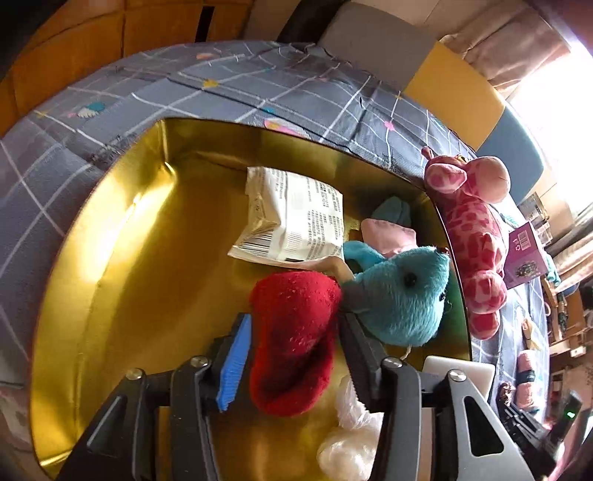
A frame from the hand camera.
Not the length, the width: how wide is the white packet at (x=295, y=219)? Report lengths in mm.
Roughly 69 millimeters.
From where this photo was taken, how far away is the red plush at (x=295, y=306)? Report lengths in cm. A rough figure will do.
Around 12 centimeters.
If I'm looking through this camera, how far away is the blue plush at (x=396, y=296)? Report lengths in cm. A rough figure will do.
About 12 centimeters from the camera.
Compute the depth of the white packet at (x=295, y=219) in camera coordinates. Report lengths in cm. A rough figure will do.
Roughly 15 centimeters from the viewpoint.
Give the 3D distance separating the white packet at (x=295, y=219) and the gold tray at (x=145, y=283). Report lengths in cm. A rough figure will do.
Approximately 11 centimeters.
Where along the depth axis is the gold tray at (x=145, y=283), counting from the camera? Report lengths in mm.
The camera is 133 millimeters from the gold tray at (x=145, y=283).
